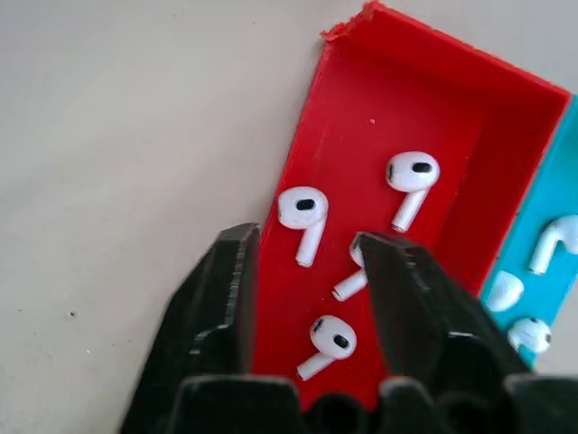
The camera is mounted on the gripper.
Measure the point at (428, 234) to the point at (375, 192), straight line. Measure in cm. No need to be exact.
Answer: Just about 3 cm.
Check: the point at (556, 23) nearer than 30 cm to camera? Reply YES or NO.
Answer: YES
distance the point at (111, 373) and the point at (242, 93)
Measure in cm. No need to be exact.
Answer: roughly 12 cm
